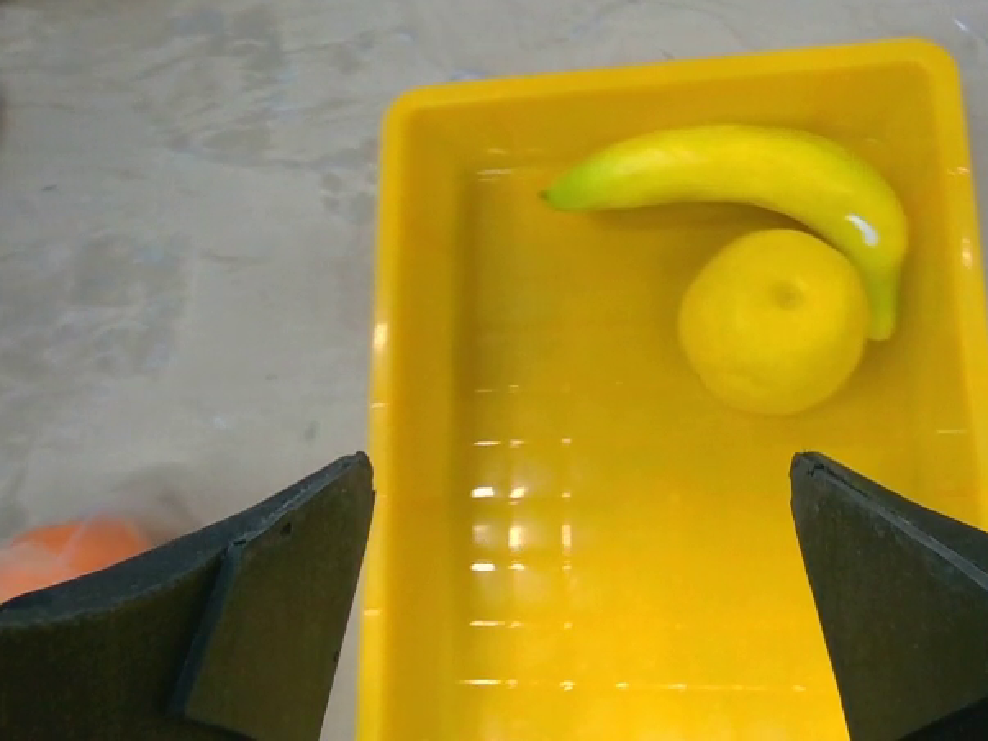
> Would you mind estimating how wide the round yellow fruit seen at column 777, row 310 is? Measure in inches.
Best guess: 2.9 inches.
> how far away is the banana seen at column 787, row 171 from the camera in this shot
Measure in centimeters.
Roughly 28.2 centimeters.
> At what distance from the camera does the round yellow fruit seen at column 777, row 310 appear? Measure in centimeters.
Its depth is about 26.9 centimeters.
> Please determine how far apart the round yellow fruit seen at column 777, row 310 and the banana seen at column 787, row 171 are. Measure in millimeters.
Somewhere around 58 millimeters.
